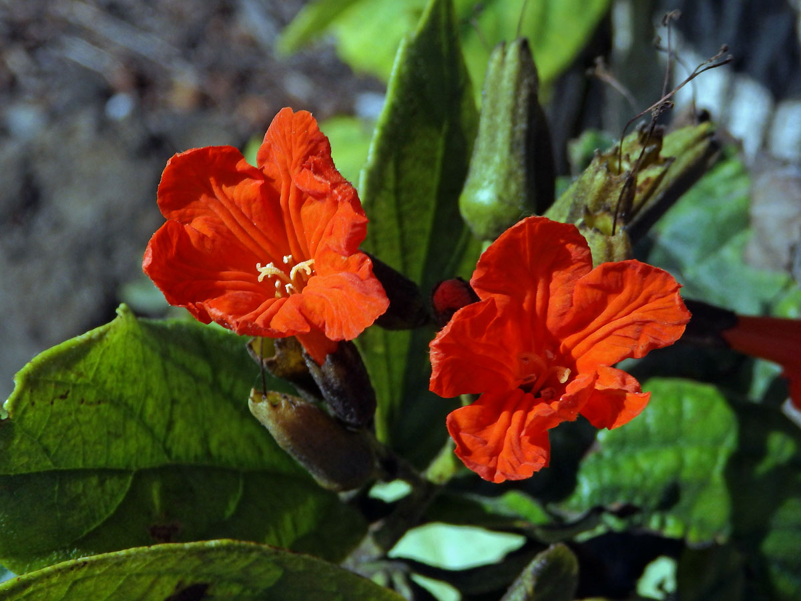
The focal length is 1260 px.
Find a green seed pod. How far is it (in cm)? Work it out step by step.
Location: (508, 147)
Endpoints: (494, 238), (518, 37)
Size in pixels = √((518 - 494)² + (238 - 37)²) = 202 px
Physical size ≈ 3.0 cm
Distance = focal length · physical size / size in pixels = 1260 · 3.0 / 202 = 18.7 cm
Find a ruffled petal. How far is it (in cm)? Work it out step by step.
Location: (311, 187)
Endpoints: (279, 113), (341, 254)
Size in pixels = √((341 - 279)² + (254 - 113)²) = 154 px
Physical size ≈ 2.0 cm
Distance = focal length · physical size / size in pixels = 1260 · 2.0 / 154 = 16.4 cm
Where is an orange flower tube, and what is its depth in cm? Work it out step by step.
Location: (548, 344)
Endpoints: (456, 454), (622, 262)
Size in pixels = √((622 - 456)² + (454 - 262)²) = 254 px
Physical size ≈ 3.3 cm
Distance = focal length · physical size / size in pixels = 1260 · 3.3 / 254 = 16.4 cm
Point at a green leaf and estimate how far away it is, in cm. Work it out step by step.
Location: (665, 463)
Endpoints: (577, 511), (728, 405)
Size in pixels = √((728 - 577)² + (511 - 405)²) = 184 px
Physical size ≈ 3.2 cm
Distance = focal length · physical size / size in pixels = 1260 · 3.2 / 184 = 21.9 cm
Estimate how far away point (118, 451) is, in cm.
17.6
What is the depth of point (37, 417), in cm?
16.8
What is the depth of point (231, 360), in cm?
19.2
